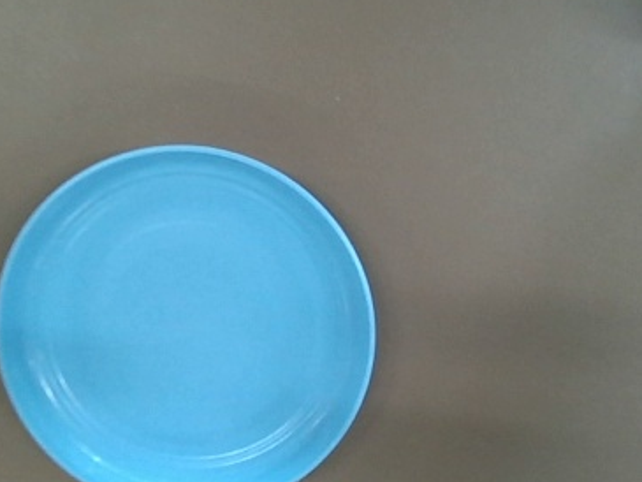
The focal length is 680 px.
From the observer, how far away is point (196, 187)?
0.35 m

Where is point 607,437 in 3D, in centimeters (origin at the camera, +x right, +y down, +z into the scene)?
(16.3, 11.2, 39.4)

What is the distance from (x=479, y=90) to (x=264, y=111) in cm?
11.2

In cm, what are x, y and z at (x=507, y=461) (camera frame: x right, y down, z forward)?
(10.6, 12.7, 39.3)

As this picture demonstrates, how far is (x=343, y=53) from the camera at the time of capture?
35.6cm

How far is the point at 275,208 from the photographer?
35.9 cm

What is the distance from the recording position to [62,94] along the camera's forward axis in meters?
0.35

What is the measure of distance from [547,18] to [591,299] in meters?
0.15

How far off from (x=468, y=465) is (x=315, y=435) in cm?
9.2

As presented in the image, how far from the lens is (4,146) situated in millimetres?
353

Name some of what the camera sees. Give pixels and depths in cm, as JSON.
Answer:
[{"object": "blue plate", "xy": [187, 331], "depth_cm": 36.9}]

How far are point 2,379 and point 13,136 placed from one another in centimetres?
12.9

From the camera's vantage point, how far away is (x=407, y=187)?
0.37 meters

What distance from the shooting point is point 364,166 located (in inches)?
14.37

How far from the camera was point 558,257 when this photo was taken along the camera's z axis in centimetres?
37.7

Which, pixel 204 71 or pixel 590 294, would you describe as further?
pixel 590 294

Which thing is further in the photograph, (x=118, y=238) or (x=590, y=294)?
(x=590, y=294)
